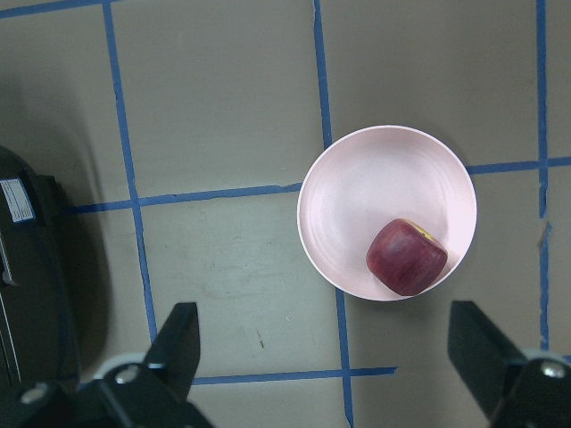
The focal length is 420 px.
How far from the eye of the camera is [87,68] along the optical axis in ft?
1.583

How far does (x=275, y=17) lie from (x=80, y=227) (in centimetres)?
33.9

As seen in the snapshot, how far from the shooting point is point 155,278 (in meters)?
0.514

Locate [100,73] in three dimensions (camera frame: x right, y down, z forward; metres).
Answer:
(-0.223, -0.161, 0.483)

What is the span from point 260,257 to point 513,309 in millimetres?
307

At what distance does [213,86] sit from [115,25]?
0.429 feet

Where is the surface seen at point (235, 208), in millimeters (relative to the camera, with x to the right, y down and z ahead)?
(-67, -5, 496)

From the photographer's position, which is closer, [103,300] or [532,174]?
[532,174]

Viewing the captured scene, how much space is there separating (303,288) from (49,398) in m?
0.423

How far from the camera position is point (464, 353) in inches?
5.22

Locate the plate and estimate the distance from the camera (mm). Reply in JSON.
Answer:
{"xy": [356, 204], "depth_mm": 479}

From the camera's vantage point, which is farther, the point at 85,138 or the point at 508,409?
the point at 85,138

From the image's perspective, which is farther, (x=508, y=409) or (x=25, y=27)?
(x=25, y=27)

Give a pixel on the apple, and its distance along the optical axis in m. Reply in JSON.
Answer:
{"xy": [405, 258], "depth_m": 0.412}

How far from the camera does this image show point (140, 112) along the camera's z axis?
19.14 inches

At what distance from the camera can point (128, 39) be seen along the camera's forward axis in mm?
475

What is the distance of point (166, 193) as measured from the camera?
1.635 feet

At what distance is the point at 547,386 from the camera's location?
93 millimetres

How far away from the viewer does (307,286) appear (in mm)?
505
